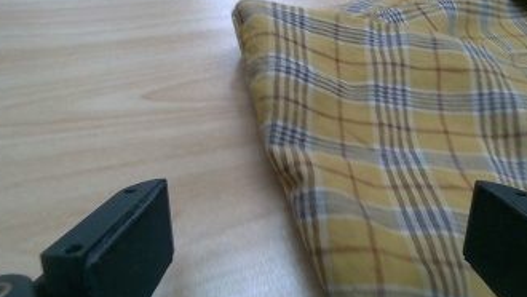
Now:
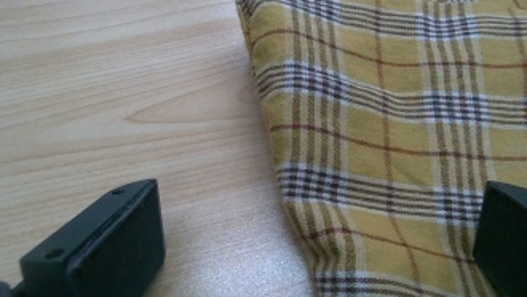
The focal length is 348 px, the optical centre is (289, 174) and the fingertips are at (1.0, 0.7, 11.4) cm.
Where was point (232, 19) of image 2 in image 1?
[225, 30]
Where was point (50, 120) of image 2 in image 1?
[80, 95]
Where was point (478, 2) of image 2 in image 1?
[408, 25]
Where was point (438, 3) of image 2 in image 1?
[380, 23]
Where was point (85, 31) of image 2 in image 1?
[105, 31]
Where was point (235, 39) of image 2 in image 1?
[228, 44]
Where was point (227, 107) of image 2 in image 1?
[222, 92]
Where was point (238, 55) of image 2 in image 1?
[231, 55]
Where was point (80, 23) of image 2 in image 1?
[101, 24]
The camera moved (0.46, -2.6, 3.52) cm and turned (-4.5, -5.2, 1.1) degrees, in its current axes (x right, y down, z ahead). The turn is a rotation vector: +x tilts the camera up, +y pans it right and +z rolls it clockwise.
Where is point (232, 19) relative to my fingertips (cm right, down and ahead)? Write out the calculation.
In image 1: (225, 30)
Lens distortion: small
With the camera's turn undone = (225, 30) rotated by (4.5, 5.2, -1.1) degrees = (252, 0)
Shift in x = 252 − 232 = 20 px
Pixels from centre = 252 − 289 = -37 px
Depth = (focal length × move right − pixels from centre × move ahead) ÷ shift = (348 × 0.46 − (-37) × 3.52) ÷ 20 = (160.08 − (-130.24)) ÷ 20 = 290.32 ÷ 20 = 14.5 cm
Right of the camera = (x − centre x) × depth ÷ focal length = (232 − 289) × 14.5 ÷ 348 = -2.4 cm
Down from the camera = (y − centre y) × depth ÷ focal length = (19 − 174) × 14.5 ÷ 348 = -6.5 cm
From the fingertips = (right, down, depth) − fingertips = (-2.4, -6.5, 14.5) − (1.0, 0.7, 11.4) = (-3.4, -7.2, 3.1) cm
Between the fingers? no
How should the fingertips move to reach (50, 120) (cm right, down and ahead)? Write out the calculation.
In image 1: (80, 95)
Lens distortion: small
With the camera's turn undone = (80, 95) rotated by (4.5, 5.2, -1.1) degrees = (116, 74)
Shift in x = 116 − 50 = 66 px
Pixels from centre = 116 − 289 = -173 px
Depth = (focal length × move right − pixels from centre × move ahead) ÷ shift = (348 × 0.46 − (-173) × 3.52) ÷ 66 = (160.08 − (-608.96)) ÷ 66 = 769.04 ÷ 66 = 11.7 cm
Right of the camera = (x − centre x) × depth ÷ focal length = (50 − 289) × 11.7 ÷ 348 = -8.0 cm
Down from the camera = (y − centre y) × depth ÷ focal length = (120 − 174) × 11.7 ÷ 348 = -1.8 cm
From the fingertips = (right, down, depth) − fingertips = (-8.0, -1.8, 11.7) − (1.0, 0.7, 11.4) = (-9.0, -2.5, 0.3) cm
Between the fingers? no
